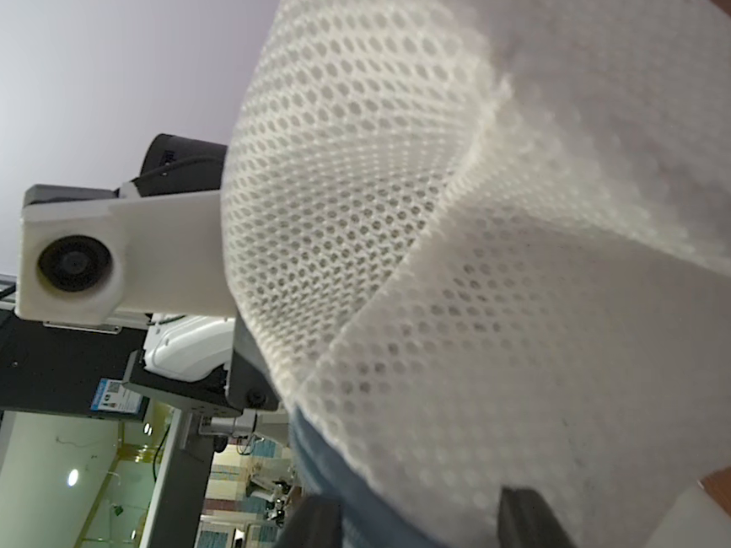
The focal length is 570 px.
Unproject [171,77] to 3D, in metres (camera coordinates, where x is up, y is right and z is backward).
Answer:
(0.226, -0.235, -0.680)

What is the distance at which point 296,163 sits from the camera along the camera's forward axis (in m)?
0.14

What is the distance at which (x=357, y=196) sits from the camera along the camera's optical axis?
137 mm

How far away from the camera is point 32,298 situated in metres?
0.19

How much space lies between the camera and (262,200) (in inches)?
5.83

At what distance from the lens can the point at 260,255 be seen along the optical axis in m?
0.15

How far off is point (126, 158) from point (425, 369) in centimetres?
72.2

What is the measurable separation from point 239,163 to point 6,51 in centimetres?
69.2

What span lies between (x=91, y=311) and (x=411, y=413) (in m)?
0.14

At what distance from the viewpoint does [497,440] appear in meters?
0.10

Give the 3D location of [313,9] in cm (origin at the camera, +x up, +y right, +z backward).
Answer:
(5.4, -1.1, -11.8)

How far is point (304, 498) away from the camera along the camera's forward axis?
3.67 inches

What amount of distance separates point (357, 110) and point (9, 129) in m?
0.77

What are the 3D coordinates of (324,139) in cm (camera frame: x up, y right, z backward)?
(3.0, -0.9, -13.1)

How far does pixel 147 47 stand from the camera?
663 millimetres

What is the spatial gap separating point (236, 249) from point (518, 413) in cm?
8.8

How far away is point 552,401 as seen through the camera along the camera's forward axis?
0.352ft

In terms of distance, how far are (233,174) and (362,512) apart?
0.292 ft
